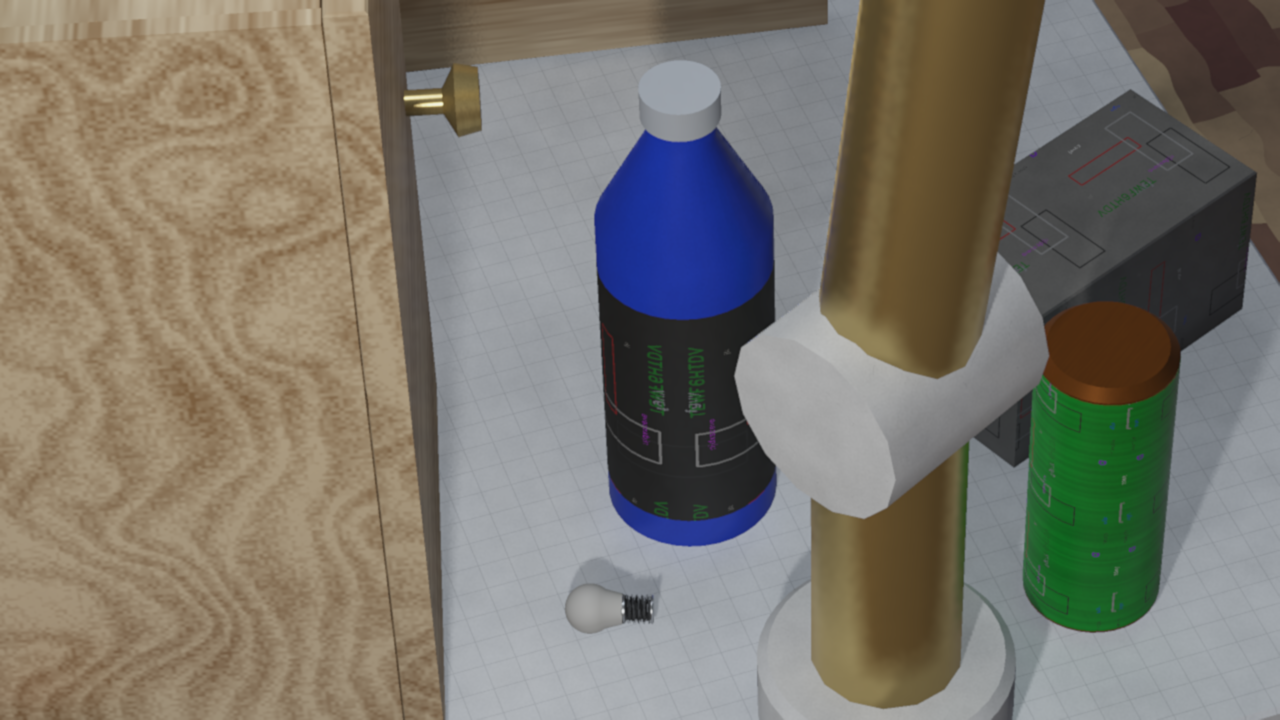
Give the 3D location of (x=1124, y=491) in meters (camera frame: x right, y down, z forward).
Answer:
(0.179, 0.049, 1.433)

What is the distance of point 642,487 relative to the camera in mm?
1517

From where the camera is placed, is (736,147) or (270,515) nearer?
(270,515)

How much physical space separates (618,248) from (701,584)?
157mm

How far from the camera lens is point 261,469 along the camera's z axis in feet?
4.392

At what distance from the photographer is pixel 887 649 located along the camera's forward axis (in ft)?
4.599

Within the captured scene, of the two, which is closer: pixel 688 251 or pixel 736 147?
pixel 688 251

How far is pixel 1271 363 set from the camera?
1.594 meters

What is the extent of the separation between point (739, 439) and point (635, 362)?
0.058m

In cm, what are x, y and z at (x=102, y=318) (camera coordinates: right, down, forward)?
(-17.8, -1.4, 128.3)

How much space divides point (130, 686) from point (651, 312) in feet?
0.775

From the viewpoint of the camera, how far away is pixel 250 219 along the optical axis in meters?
1.256

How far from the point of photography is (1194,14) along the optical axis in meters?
3.179

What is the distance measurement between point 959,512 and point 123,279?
1.017ft

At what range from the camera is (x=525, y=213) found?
1.672 m

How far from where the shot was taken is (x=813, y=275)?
1.639 metres

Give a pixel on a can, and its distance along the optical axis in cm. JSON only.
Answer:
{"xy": [1100, 466], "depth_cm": 142.3}

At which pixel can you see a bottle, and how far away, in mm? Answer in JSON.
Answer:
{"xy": [683, 318], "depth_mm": 1443}

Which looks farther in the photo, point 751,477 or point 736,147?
point 736,147
